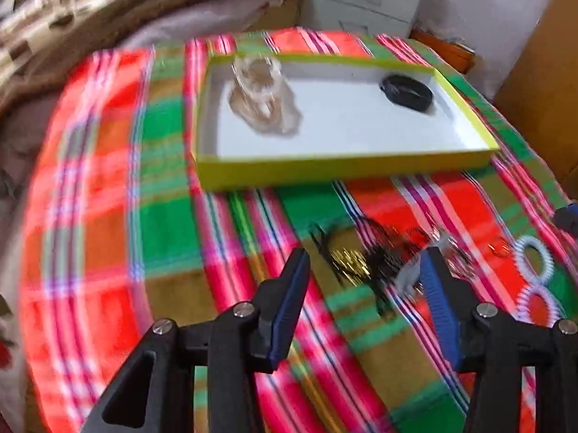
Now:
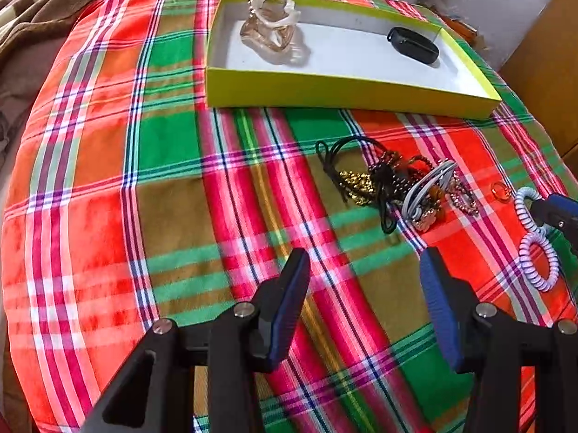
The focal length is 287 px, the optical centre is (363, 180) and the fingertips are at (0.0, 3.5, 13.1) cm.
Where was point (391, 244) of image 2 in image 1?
[387, 320]
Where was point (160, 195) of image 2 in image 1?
[167, 288]
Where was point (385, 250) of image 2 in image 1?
[381, 327]
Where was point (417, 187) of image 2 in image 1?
[411, 262]
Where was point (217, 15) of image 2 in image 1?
[205, 81]
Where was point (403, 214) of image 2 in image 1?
[398, 291]
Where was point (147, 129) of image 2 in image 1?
[146, 215]
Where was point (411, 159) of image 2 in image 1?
[406, 231]
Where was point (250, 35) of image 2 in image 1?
[239, 105]
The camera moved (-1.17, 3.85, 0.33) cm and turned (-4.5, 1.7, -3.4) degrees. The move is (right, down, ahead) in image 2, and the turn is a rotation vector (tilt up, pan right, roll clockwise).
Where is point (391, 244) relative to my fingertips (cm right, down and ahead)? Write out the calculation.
Match in image 1: (387, 320)
Lens distortion: too large to triangulate
Estimated depth ≈ 17.2 cm
Right of the camera = (x - centre x) · depth / focal length = (391 - 363) · 17.2 / 287 = 1.7 cm
Down from the camera = (y - centre y) · depth / focal length = (244 - 180) · 17.2 / 287 = 3.8 cm
From the fingertips = (right, down, depth) - fingertips = (1.7, 3.8, 17.2) - (0.0, 3.5, 13.1) = (1.7, 0.3, 4.1) cm
Between the fingers? no
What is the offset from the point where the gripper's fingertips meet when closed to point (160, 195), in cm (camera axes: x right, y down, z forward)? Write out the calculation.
Match in image 1: (167, 288)
Lens distortion: too large to triangulate
Estimated depth ≈ 13.2 cm
Right of the camera ≈ -11.5 cm
Down from the camera ≈ 0.8 cm
From the fingertips = (right, down, depth) - fingertips = (-11.5, 0.8, 13.2) - (0.0, 3.5, 13.1) = (-11.5, -2.7, 0.1) cm
Between the fingers? no
